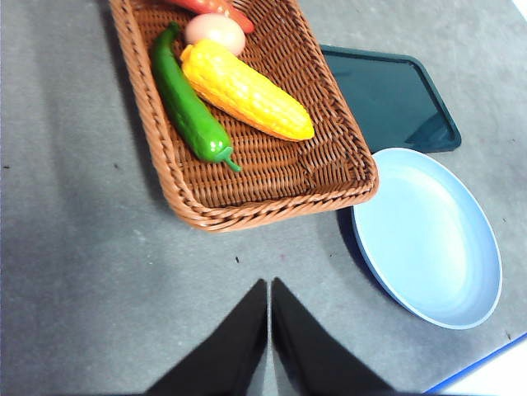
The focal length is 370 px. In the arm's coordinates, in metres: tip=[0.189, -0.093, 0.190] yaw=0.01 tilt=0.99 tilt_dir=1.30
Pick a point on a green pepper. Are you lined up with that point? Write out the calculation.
Green pepper: at (192, 107)
Going straight down, the gripper lands at: (173, 369)
Offset right in the picture ≈ -0.021 m, after correcting for the viewing angle (in raw pixels, the point is right of the landing spot)
Offset up in the picture ≈ 0.189 m
Picture right, in the arm's axes = (cos(yaw), sin(yaw)) = (cos(0.01), sin(0.01)) = (1.000, 0.010)
Picture up, in the arm's axes = (-sin(yaw), cos(yaw)) = (-0.010, 1.000)
Move = offset right × picture right + offset up × picture up = -0.021 × (1.000, 0.010) + 0.189 × (-0.010, 1.000) = (-0.023, 0.189) m
Target = tip + move = (0.189, -0.093) + (-0.023, 0.189) = (0.166, 0.096) m
Length of the move = √((-0.023)² + 0.189²) = 0.190 m
Lined up (within 0.02 m)? 0.190 ≥ 0.02, so no
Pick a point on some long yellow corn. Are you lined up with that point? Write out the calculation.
Long yellow corn: at (246, 90)
Going straight down, the gripper lands at: (173, 369)
Offset right in the picture ≈ 0.021 m
Offset up in the picture ≈ 0.217 m
Picture right, in the arm's axes = (cos(yaw), sin(yaw)) = (cos(0.01), sin(0.01)) = (1.000, 0.010)
Picture up, in the arm's axes = (-sin(yaw), cos(yaw)) = (-0.010, 1.000)
Move = offset right × picture right + offset up × picture up = 0.021 × (1.000, 0.010) + 0.217 × (-0.010, 1.000) = (0.019, 0.217) m
Target = tip + move = (0.189, -0.093) + (0.019, 0.217) = (0.208, 0.124) m
Length of the move = √(0.019² + 0.217²) = 0.218 m
Lined up (within 0.02 m)? 0.218 ≥ 0.02, so no
